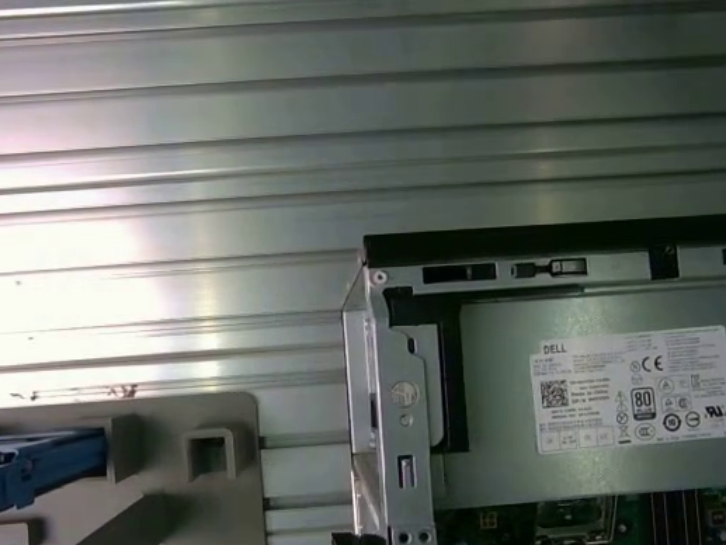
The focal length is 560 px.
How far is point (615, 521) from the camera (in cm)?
34.6
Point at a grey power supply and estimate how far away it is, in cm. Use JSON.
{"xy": [596, 395], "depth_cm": 20.9}
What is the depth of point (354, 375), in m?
0.355
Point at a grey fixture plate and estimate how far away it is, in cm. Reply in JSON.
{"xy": [162, 534], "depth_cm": 34.7}
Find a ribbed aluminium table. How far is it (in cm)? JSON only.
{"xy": [162, 169], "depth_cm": 36.9}
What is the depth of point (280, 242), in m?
0.369
